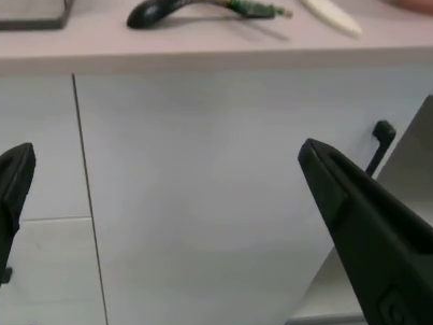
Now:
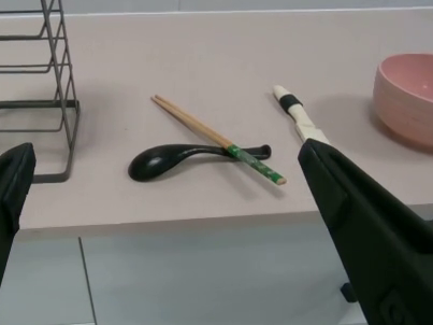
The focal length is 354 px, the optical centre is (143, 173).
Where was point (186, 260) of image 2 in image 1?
[187, 122]
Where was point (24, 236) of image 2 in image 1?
[15, 68]
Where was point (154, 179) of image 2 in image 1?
[152, 27]
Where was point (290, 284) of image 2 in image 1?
[295, 166]
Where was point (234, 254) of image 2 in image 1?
[237, 116]
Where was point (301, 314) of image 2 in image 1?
[306, 213]
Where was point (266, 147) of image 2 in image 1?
[270, 7]
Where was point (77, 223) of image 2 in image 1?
[72, 53]
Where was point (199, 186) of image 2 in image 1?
[200, 33]
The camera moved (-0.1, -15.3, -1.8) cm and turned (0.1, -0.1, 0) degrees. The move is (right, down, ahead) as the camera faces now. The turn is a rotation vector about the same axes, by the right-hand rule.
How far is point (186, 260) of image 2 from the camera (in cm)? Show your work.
In image 1: (187, 122)
Lens distortion: small
Corrected for the turn = (187, 122) rotated by (-0.1, 0.1, 0) degrees = (188, 123)
Parallax in y = 123 - 260 = -137 px
Pixels from centre = 123 - 173 = -50 px
Depth = (focal length * move down - pixels from centre * move ahead) / parallax = (354 * (-15.3) - (-50) * (-1.8)) / (-137) = (-5416.2 - 90) / (-137) = -5506.2 / (-137) = 40.2 cm
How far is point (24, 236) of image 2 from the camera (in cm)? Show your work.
In image 1: (15, 68)
Lens distortion: small
Corrected for the turn = (15, 68) rotated by (-0.1, 0.1, 0) degrees = (16, 69)
Parallax in y = 69 - 236 = -167 px
Pixels from centre = 69 - 173 = -104 px
Depth = (focal length * move down - pixels from centre * move ahead) / parallax = (354 * (-15.3) - (-104) * (-1.8)) / (-167) = (-5416.2 - 187.2) / (-167) = -5603.4 / (-167) = 33.6 cm
